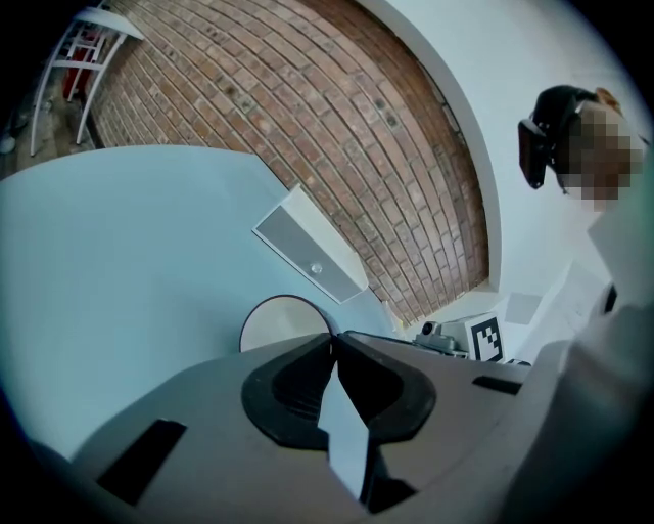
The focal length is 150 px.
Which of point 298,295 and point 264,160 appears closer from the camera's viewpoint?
point 298,295

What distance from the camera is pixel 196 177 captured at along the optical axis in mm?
172

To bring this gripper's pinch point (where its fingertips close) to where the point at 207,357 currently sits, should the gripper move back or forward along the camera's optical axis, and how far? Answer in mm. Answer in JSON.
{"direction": "back", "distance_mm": 19}

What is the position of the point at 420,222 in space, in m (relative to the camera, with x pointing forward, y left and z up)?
(0.576, -0.374, 0.157)

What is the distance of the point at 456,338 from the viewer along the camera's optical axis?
0.439 feet

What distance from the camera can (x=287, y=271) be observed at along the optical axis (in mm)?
254

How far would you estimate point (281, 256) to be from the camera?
25.8cm

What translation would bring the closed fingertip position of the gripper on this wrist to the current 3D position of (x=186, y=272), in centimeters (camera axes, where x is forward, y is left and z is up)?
(0.3, 14.2, 4.2)

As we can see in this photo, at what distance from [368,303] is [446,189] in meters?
0.555

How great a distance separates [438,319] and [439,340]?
927mm

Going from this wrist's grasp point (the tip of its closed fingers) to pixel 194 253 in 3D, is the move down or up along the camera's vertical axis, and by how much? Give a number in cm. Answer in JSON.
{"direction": "up", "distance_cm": 6.1}

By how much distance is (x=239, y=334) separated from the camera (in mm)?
128

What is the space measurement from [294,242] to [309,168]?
0.365 m

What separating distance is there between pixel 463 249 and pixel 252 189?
92.0cm

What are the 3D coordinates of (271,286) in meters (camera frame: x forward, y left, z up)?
(0.204, 0.082, -0.035)

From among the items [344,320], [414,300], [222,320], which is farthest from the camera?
[414,300]

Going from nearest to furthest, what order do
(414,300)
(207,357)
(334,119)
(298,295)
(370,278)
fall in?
(207,357) < (298,295) < (334,119) < (370,278) < (414,300)

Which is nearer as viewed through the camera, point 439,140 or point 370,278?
point 439,140

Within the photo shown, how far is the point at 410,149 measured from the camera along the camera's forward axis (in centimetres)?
43.8

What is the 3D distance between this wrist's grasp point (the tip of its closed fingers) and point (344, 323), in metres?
0.225

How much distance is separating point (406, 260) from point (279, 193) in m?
0.589

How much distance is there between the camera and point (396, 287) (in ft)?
2.441

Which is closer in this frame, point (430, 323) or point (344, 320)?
point (430, 323)

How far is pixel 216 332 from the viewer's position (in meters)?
0.110

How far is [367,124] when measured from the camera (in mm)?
401

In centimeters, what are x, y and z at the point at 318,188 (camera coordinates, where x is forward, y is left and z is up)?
(51.0, 4.2, 25.2)

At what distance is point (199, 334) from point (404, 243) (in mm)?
689
